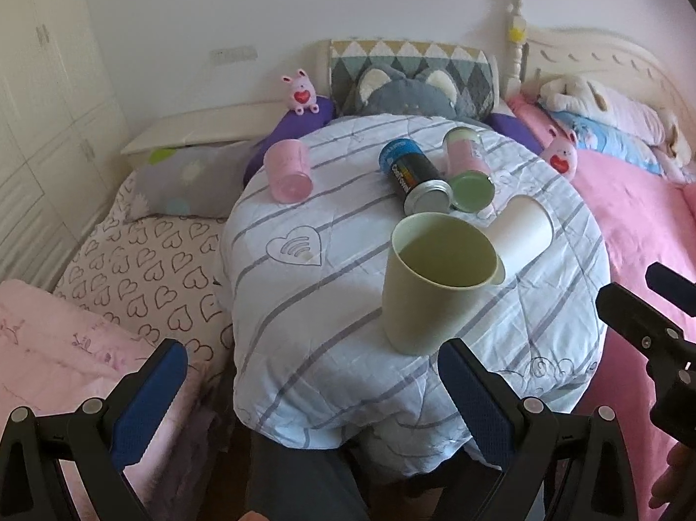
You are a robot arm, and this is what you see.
Q: Give the depth of the pale green cup at (441, 260) relative to the camera. Answer in mm.
A: The depth is 235 mm.
Q: how wide the pink cup at (288, 168) is? Answer in mm.
A: Looks like 58 mm.
Q: How much is the distance from the dark can at (422, 188) to the white paper cup at (520, 233)? Answer in mm.
A: Close to 124 mm.
Q: How far is the striped quilt at (321, 377) located from the pink cup at (288, 168)? Answer in mm.
A: approx 254 mm
Q: nearer the camera? the pink cup at (288, 168) or the striped quilt
A: The striped quilt is in front.
